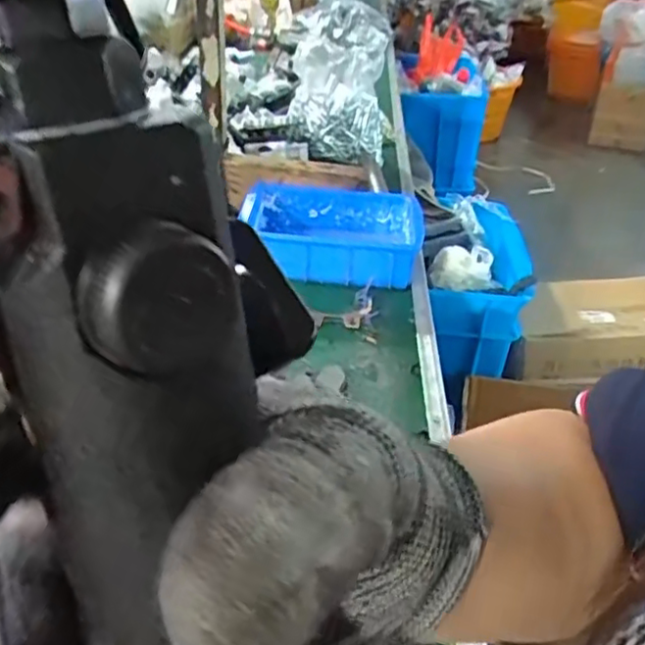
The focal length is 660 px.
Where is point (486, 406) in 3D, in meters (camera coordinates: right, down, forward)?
(0.258, 0.132, 1.033)

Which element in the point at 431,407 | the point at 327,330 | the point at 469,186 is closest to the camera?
the point at 431,407

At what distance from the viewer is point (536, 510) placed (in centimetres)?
24.8

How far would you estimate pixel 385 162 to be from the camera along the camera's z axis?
117.5cm

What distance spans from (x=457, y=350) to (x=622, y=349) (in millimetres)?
302

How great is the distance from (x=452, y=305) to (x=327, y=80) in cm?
40.8

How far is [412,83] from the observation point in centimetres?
206.1

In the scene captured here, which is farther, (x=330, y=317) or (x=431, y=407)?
(x=330, y=317)

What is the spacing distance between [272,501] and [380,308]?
24.53 inches

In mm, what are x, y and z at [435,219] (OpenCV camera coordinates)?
(218, -200, 1269)

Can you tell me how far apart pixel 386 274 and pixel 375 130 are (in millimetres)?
425

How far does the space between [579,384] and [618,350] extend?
0.086 metres

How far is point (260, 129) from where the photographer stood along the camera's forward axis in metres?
1.029

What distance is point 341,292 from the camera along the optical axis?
747mm

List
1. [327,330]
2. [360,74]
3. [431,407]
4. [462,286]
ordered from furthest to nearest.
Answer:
[462,286]
[360,74]
[327,330]
[431,407]

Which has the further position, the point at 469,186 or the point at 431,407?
the point at 469,186

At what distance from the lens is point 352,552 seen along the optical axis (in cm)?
9.0

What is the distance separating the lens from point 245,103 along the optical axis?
108.2cm

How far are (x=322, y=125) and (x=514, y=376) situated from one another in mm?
531

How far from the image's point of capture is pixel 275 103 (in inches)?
44.35

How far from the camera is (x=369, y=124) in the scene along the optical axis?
106.2 cm

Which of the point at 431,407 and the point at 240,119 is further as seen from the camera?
the point at 240,119

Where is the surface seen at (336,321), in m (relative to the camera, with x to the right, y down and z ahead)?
(0.015, -0.002, 0.689)
